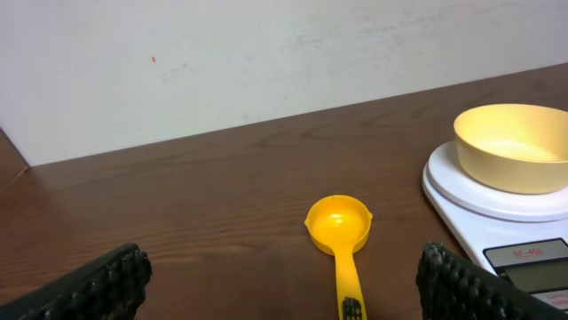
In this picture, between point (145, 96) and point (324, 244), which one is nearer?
point (324, 244)

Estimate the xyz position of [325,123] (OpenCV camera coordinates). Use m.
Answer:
(0.076, -0.072, 0.557)

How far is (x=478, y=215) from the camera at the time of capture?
272 mm

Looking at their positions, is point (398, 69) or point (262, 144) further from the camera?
point (398, 69)

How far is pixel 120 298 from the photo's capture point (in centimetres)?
8.0

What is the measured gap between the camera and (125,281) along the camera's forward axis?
8.3 cm

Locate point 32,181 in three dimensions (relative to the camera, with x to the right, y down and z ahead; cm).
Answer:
(-50.5, 4.3, 56.8)

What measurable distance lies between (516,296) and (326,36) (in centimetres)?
54.4

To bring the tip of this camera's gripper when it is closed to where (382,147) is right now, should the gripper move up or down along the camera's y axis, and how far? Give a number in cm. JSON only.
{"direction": "up", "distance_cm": 5.4}

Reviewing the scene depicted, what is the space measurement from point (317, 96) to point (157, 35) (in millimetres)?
322

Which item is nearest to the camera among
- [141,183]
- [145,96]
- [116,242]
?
[116,242]

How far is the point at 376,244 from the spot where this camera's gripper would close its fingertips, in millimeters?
228

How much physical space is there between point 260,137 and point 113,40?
318 mm

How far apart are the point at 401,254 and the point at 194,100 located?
0.476m

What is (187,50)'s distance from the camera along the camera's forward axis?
0.535 m

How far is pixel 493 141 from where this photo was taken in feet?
1.093

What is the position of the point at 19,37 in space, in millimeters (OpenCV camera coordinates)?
(-471, -216, 505)

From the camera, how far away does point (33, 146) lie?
1.991 ft

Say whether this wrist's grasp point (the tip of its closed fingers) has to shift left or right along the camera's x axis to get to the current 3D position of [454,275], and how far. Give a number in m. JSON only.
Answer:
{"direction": "right", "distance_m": 0.046}

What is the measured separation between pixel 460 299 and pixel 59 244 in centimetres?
47.4

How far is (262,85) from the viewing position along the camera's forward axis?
578 mm

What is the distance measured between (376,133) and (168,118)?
41.6cm

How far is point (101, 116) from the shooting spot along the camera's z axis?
0.585 m

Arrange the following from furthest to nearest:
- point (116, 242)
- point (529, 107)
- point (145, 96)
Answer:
point (145, 96), point (116, 242), point (529, 107)

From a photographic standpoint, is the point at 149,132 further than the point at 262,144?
Yes

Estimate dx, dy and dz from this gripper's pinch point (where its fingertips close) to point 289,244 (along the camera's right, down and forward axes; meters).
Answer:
(0.005, 0.059, 0.220)

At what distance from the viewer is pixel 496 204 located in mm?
269
